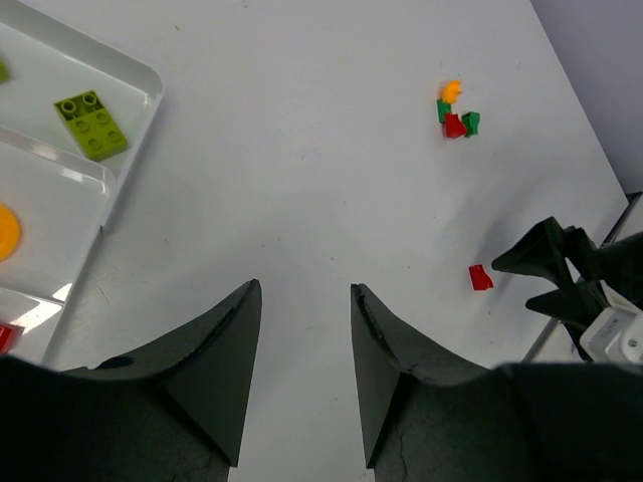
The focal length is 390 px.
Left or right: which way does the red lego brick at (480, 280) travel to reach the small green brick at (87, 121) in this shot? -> left
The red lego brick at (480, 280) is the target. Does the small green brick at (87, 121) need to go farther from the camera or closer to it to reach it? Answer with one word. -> farther
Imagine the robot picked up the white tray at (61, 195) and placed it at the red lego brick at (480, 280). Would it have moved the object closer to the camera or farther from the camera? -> farther
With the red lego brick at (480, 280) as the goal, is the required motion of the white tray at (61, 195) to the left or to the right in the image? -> right
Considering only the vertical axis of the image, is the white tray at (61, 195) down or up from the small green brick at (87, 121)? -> down
